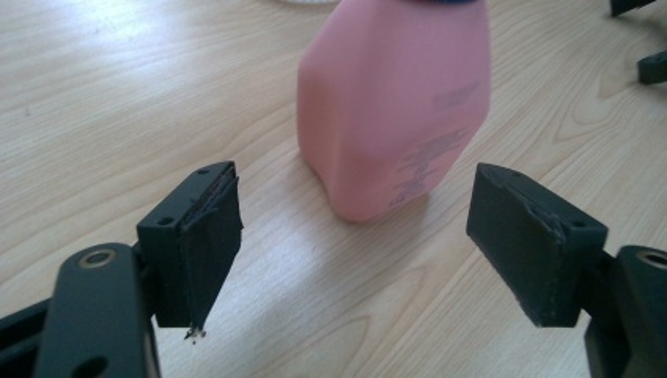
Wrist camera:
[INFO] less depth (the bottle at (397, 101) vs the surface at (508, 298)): bottle at (397, 101)
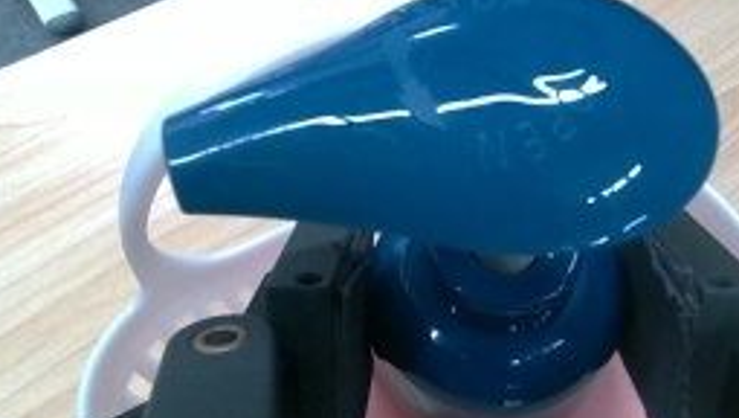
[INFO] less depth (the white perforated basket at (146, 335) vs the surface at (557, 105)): surface at (557, 105)
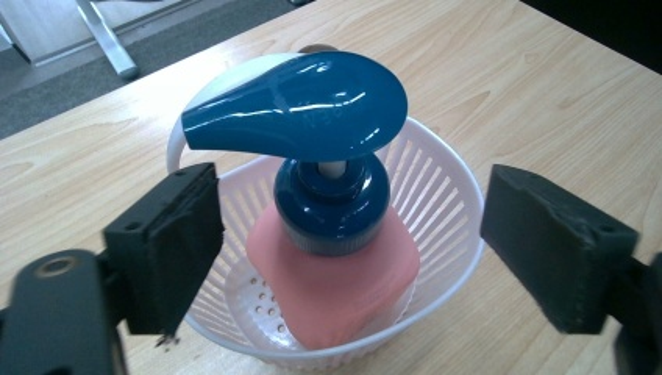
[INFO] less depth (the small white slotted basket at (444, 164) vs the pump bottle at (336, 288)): pump bottle
